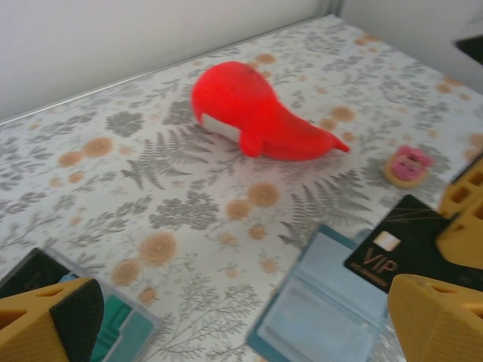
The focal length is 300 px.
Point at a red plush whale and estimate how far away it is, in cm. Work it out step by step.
Pixel: (249, 113)
Endpoints: (201, 75), (303, 160)
Size in pixels = √((303 − 201)² + (160 − 75)²) = 133 px
Actual size ≈ 17.9 cm
Depth = focal length × actual size / size in pixels = 300 × 17.9 / 133 = 40.4 cm
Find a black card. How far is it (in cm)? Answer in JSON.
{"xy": [396, 245], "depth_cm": 16.1}
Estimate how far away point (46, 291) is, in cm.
8.1
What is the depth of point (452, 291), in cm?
7.7
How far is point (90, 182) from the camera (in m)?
0.395
